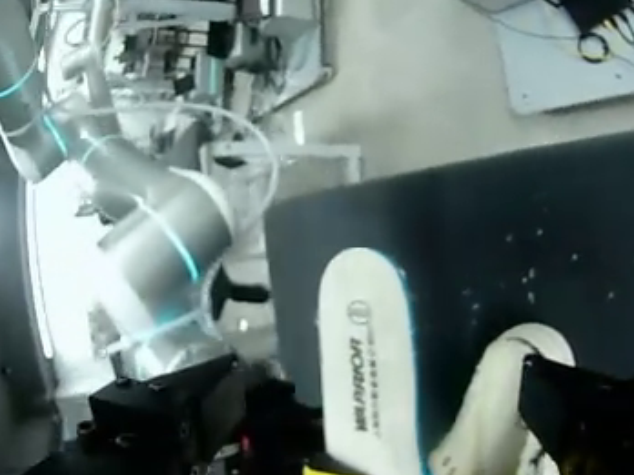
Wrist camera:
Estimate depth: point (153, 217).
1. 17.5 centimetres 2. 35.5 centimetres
2
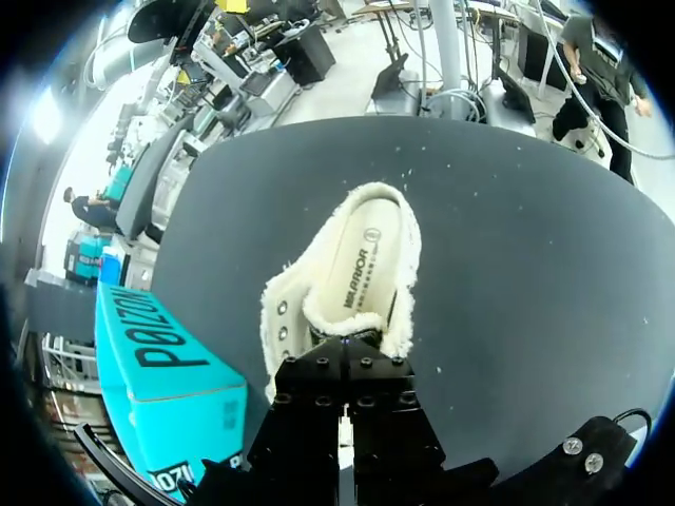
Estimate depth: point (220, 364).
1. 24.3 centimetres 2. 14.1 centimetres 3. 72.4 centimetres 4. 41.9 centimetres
1
